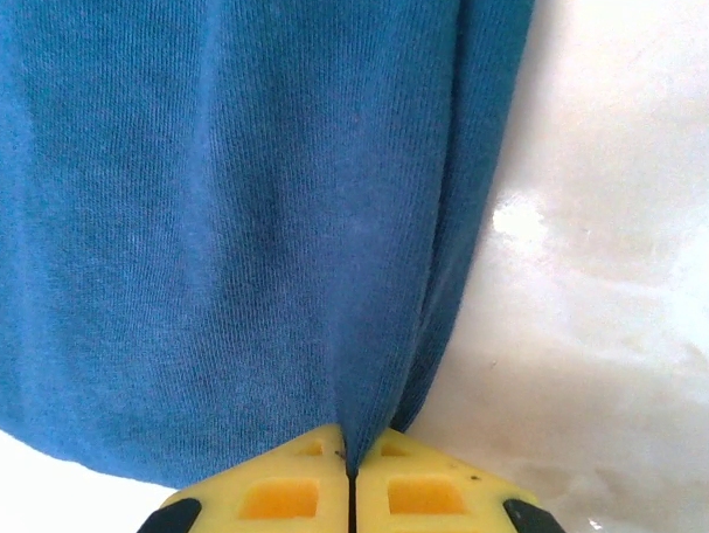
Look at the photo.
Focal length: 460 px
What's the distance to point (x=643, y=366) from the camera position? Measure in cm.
7.3 cm
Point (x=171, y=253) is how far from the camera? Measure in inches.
4.1 in
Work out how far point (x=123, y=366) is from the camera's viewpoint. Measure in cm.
11.0 cm
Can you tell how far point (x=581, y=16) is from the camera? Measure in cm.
7.0 cm
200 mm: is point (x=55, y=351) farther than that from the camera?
No
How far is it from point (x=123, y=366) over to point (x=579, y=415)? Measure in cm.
10.0 cm
